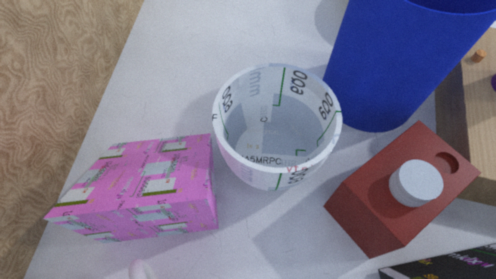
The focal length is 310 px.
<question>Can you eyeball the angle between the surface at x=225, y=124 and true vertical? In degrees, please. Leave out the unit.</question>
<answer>8</answer>
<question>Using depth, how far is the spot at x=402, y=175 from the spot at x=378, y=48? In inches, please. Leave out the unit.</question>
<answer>4</answer>
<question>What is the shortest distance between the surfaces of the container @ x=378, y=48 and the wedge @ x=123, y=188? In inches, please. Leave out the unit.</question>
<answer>5</answer>
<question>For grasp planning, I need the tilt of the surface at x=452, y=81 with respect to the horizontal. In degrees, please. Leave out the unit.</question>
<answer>90</answer>
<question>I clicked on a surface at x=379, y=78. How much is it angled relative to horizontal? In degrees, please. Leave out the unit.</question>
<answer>90</answer>
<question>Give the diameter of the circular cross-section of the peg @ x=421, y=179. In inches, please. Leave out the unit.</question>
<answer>1</answer>
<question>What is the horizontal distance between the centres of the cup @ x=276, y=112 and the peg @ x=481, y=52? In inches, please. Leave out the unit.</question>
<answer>8</answer>
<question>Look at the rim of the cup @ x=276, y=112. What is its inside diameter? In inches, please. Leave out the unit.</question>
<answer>4</answer>
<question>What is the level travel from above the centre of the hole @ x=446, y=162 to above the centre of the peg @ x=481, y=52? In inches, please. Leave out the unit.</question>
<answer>5</answer>
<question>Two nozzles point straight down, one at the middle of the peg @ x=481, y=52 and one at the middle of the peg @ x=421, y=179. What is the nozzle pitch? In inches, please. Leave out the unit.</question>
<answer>7</answer>
